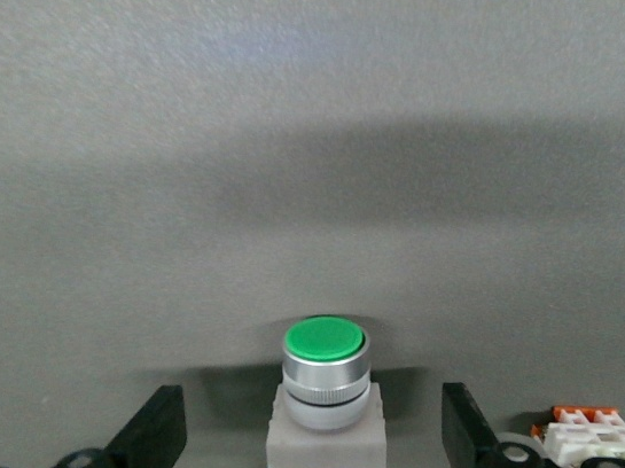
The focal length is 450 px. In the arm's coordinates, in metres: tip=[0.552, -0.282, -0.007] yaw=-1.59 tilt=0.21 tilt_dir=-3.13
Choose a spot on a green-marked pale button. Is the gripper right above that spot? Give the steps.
Green-marked pale button: at (318, 338)
Going straight down, the gripper lands at: (315, 413)
Gap right in the image ≈ 0.003 m
Gap up in the image ≈ 0.039 m
Image right, in the arm's axes = (cos(yaw), sin(yaw)) = (cos(-1.59), sin(-1.59)) = (-0.019, -1.000)
Image up, in the arm's axes = (-sin(yaw), cos(yaw)) = (1.000, -0.019)
Move = gap right · image right + gap up · image up = 0.003 · (-0.019, -1.000) + 0.039 · (1.000, -0.019) = (0.039, -0.004) m
Goal = tip + move = (0.552, -0.282) + (0.039, -0.004) = (0.591, -0.286) m
Distance to move = √(0.039² + (-0.004)²) = 0.039 m
Lined up (within 0.02 m)? 0.039 ≥ 0.02, so no
